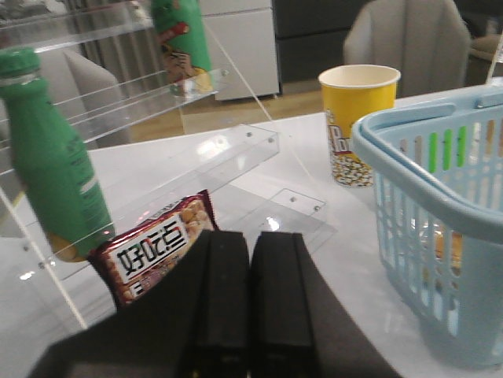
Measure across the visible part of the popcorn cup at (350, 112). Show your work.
Physical size ≈ 19.6 cm
Edge pixels: (336, 180), (361, 65)
Apparent size = √((361 - 336)² + (180 - 65)²) = 118 px
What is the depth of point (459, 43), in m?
1.517
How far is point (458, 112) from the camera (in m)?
0.446
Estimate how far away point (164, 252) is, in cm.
39.6
